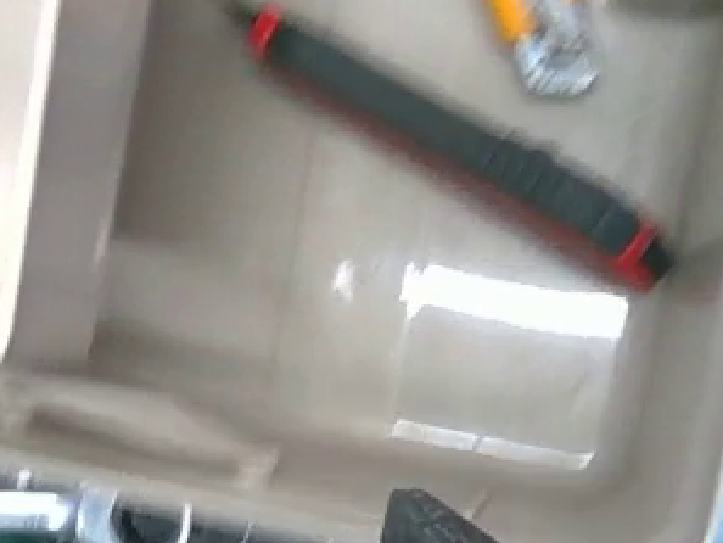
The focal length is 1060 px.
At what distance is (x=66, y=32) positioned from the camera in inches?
7.91

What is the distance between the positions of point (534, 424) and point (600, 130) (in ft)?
0.30

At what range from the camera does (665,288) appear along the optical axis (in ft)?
1.08

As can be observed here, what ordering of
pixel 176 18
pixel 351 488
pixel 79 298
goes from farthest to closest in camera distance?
pixel 176 18 > pixel 351 488 > pixel 79 298

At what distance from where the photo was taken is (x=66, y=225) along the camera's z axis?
211 mm

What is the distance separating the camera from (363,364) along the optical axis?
1.139 ft

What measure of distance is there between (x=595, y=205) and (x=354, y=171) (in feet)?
0.26

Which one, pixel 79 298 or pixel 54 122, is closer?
pixel 54 122

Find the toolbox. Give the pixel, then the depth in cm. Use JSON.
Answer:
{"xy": [293, 290], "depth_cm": 35.4}

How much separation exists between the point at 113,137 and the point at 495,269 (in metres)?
0.15

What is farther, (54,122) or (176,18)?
(176,18)

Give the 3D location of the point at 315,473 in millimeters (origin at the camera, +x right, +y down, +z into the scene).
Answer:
(-13, 56, 290)

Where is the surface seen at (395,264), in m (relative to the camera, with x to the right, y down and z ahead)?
(0.009, -0.002, 0.348)

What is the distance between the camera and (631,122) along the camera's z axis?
342mm

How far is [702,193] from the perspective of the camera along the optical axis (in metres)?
0.32

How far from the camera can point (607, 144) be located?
1.124ft

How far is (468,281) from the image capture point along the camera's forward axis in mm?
344

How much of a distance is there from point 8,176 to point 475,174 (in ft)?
0.48
